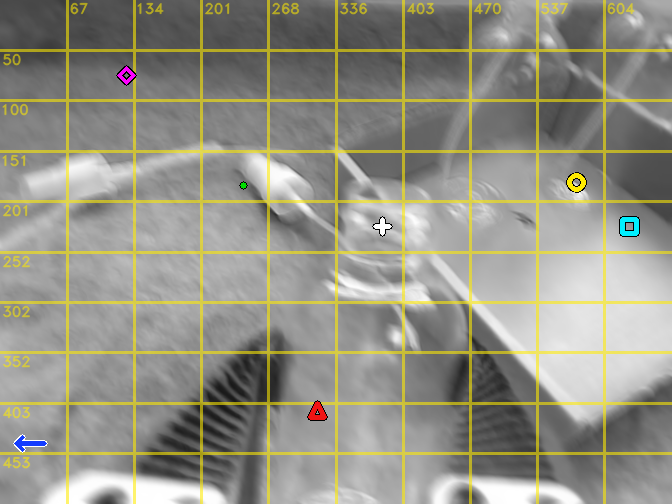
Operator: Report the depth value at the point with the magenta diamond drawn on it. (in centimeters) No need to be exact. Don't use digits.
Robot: Thirty-four centimetres
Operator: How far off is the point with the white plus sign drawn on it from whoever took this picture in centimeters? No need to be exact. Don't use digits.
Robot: Ten centimetres
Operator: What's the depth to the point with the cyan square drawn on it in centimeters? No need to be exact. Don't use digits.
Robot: Twenty-five centimetres
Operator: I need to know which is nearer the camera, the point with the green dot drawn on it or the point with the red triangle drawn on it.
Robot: The point with the red triangle drawn on it
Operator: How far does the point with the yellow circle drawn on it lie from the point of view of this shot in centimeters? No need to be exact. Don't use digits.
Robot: Twenty-five centimetres
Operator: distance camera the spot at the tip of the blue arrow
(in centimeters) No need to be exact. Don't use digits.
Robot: Eighteen centimetres
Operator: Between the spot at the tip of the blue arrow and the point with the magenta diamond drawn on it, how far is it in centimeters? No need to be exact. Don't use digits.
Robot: Twenty-five centimetres
